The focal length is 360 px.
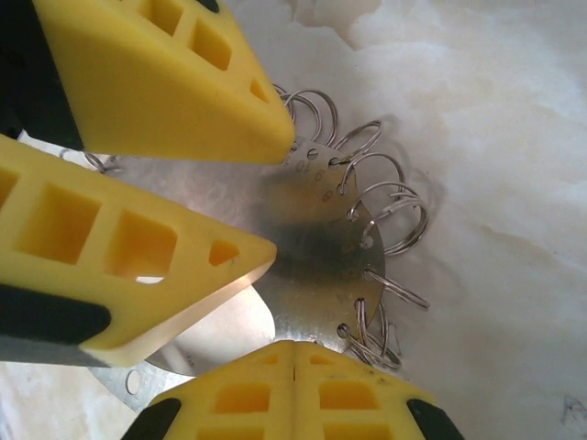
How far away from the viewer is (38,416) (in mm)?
191

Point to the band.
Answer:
(321, 248)

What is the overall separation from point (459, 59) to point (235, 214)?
92 millimetres

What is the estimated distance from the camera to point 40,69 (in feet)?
0.27

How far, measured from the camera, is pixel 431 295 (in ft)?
0.37

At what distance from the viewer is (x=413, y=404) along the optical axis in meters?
0.06

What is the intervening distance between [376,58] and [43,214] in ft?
0.40

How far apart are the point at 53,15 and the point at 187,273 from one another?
0.189 ft

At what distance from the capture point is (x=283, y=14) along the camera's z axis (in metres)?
0.15

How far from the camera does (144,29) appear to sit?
0.07m

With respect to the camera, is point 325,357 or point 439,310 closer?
point 325,357

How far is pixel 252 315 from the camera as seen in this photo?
0.448 feet

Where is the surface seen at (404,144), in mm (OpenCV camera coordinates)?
(38, -27, 124)

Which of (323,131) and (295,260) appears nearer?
(295,260)

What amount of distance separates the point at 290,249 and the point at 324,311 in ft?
0.07

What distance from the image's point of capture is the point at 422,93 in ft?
0.41

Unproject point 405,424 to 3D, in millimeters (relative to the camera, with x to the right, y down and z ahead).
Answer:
(18, 32, 56)

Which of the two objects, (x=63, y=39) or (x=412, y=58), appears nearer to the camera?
(x=63, y=39)
